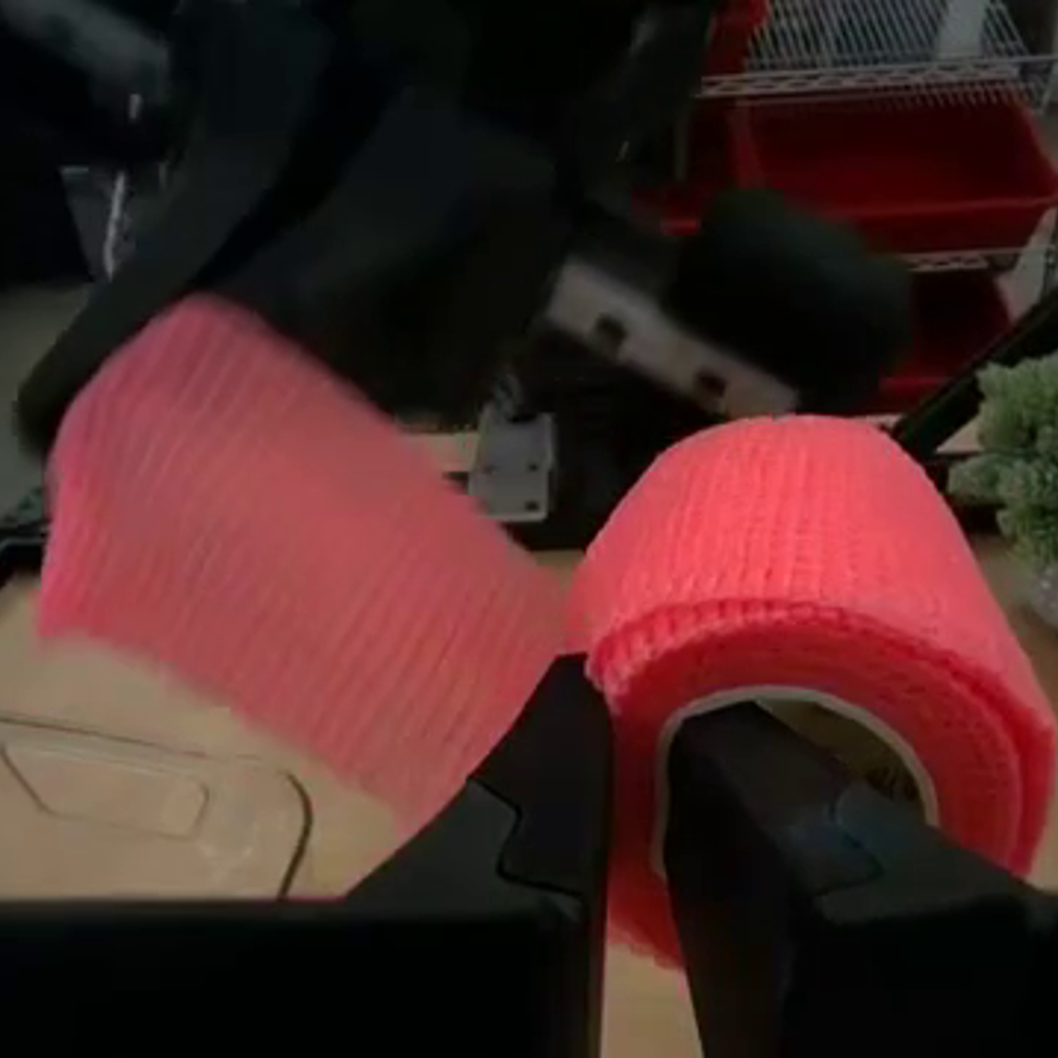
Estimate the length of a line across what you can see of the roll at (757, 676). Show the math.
Physical size ≈ 4.1 cm
Opposite edges: (615, 711), (1002, 617)
Size in the image = √((1002 - 615)² + (711 - 617)²) = 398 px
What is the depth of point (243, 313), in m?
0.138
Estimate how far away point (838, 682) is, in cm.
8.8
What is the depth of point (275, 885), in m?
0.362
